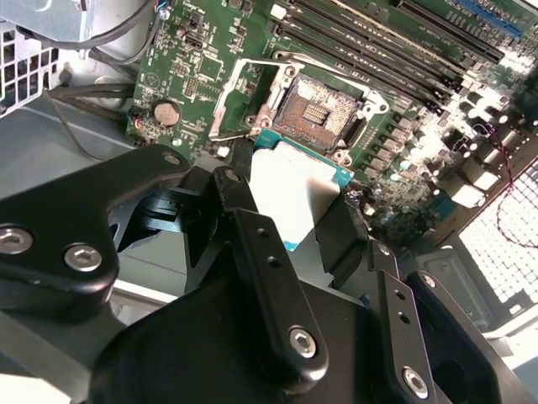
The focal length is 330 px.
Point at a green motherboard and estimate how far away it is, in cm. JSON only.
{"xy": [391, 87], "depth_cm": 26.1}
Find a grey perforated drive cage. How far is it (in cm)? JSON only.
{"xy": [30, 71], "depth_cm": 23.3}
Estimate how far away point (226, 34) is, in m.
0.243
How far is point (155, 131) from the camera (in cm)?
29.0
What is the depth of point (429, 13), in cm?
22.7
